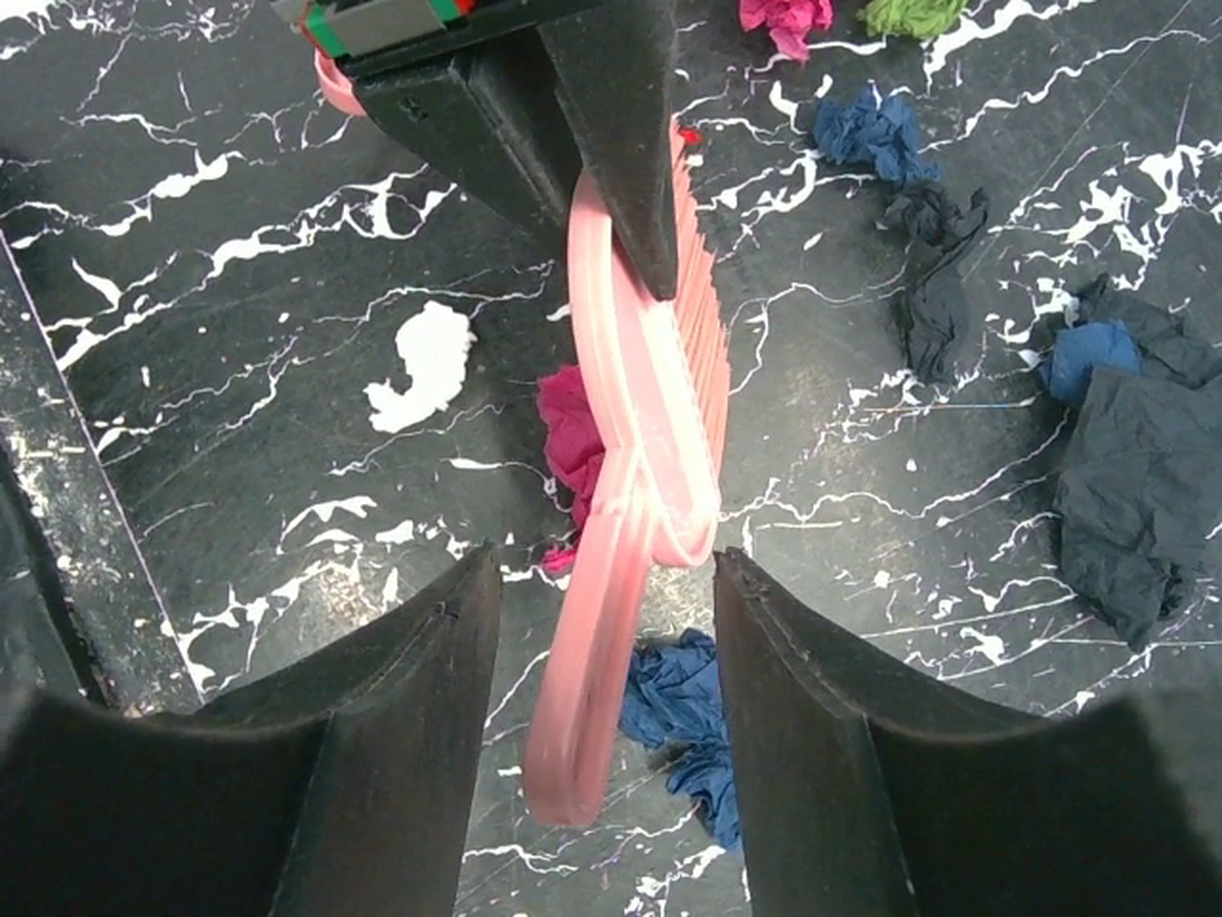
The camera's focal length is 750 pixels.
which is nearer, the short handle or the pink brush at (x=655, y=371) the short handle
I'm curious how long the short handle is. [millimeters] 77mm
